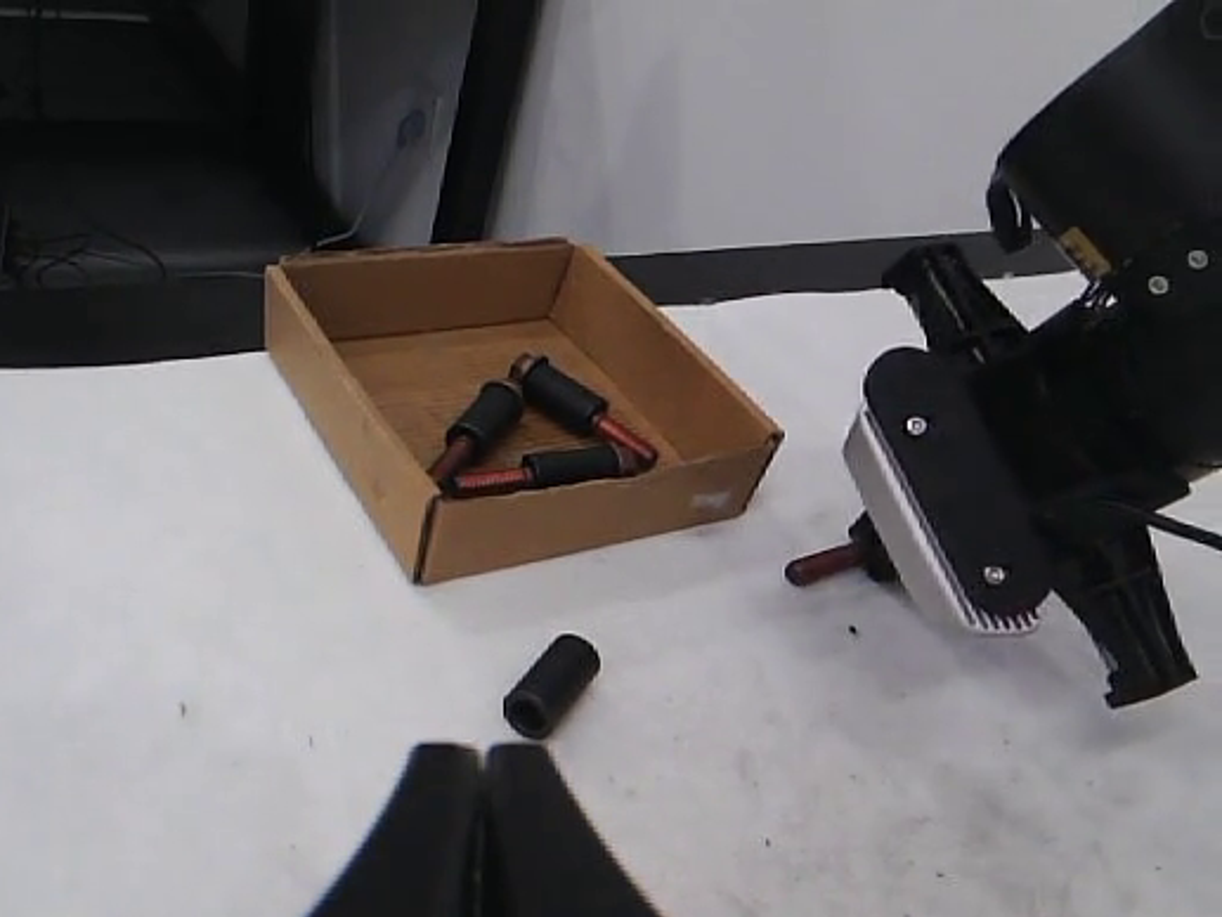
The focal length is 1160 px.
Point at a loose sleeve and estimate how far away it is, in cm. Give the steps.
Position in the image: (551, 684)
Endpoints: (516, 730), (589, 643)
Apparent size = sqrt((589 - 516)^2 + (730 - 643)^2) = 114 px
True size ≈ 3.7 cm
Distance = focal length * true size / apparent size = 1160 * 3.7 / 114 = 37.6 cm
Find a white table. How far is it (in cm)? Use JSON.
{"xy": [65, 615], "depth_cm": 36.2}
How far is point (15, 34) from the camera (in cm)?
237.7
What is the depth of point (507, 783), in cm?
10.5
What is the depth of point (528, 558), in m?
0.42
